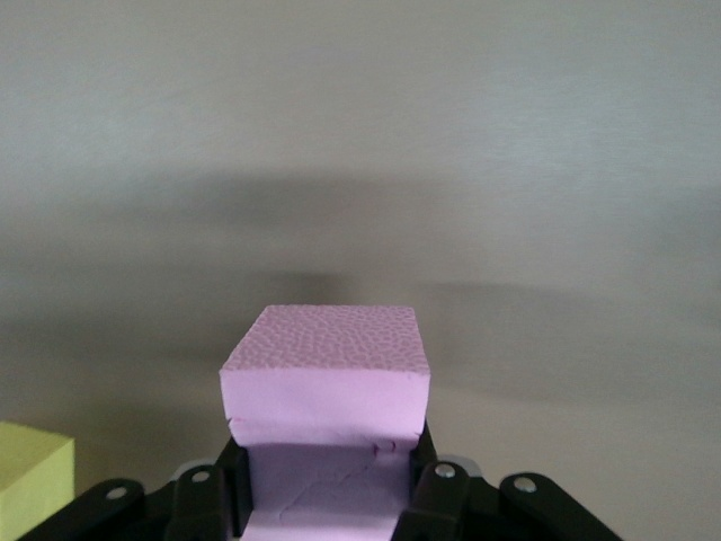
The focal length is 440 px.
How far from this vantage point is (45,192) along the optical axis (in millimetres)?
283

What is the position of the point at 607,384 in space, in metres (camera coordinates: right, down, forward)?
(0.148, 0.068, 0.261)

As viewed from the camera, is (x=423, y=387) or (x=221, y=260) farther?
(x=221, y=260)

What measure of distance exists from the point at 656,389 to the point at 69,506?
0.291 metres

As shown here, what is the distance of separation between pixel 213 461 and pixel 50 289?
249mm

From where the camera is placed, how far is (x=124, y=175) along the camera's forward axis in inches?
10.75

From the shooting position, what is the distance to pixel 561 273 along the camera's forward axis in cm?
25.1

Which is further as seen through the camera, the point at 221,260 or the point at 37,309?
the point at 37,309

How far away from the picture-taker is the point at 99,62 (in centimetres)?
25.9

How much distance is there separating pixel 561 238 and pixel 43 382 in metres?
0.369

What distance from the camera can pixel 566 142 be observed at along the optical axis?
235mm

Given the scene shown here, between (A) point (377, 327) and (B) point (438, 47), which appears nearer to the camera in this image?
(A) point (377, 327)

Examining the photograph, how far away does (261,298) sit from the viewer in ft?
0.915

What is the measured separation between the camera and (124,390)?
309 mm

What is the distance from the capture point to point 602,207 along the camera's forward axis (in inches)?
9.44

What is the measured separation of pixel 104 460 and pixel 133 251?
16.7cm

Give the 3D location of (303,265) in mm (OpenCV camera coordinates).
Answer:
(-37, -4, 270)

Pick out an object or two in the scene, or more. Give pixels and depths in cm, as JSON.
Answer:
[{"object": "block", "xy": [327, 389], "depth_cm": 11.7}]
